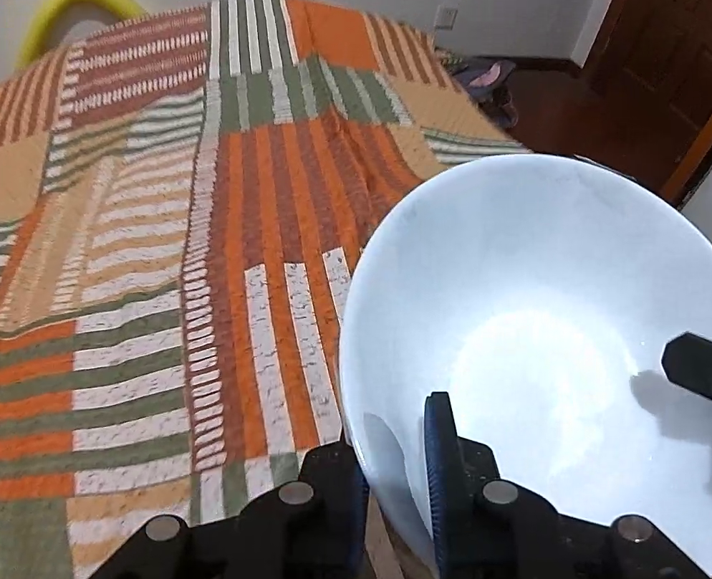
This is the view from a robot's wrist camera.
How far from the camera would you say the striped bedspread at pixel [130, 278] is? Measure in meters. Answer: 0.260
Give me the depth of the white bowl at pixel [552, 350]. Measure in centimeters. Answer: 15.4
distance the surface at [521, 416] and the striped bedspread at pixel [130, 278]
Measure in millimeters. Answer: 242
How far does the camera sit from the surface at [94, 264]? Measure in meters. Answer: 0.271
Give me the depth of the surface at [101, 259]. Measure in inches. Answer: 10.7
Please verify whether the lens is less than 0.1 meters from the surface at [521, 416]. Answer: no
